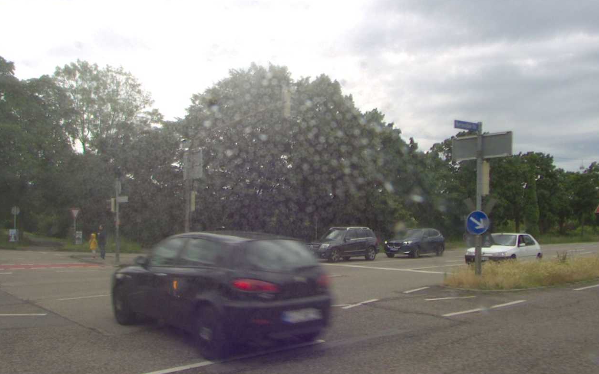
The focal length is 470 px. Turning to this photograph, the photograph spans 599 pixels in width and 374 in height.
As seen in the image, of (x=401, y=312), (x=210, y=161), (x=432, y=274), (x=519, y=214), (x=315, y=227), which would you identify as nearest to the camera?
(x=401, y=312)

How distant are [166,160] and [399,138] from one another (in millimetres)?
21168

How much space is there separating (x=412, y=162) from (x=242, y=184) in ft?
51.0

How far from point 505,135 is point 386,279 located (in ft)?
16.9

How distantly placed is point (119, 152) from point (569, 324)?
33.3 metres

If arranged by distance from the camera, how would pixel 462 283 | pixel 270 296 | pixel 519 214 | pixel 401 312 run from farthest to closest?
pixel 519 214 > pixel 462 283 > pixel 401 312 > pixel 270 296

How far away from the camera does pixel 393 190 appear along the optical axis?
137 feet

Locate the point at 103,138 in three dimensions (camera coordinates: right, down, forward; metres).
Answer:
(-15.40, -3.72, 36.47)

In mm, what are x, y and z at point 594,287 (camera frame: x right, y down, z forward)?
(8037, 2652, 13262)

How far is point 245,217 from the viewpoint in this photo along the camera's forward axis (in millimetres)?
38469

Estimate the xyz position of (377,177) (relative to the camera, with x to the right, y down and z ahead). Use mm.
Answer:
(6559, -752, 40511)

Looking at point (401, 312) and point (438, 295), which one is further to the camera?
point (438, 295)

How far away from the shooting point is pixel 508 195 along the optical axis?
180 feet

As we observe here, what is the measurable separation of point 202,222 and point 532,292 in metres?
29.4

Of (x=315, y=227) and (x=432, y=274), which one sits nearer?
(x=432, y=274)

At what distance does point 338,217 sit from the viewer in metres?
42.2

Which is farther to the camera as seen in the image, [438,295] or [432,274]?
[432,274]

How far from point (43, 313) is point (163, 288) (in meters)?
3.24

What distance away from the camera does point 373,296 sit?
10580 millimetres

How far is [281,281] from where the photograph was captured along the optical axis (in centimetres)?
476

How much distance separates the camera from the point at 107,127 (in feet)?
127

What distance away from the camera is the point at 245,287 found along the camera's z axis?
4963 millimetres

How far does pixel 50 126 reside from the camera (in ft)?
117
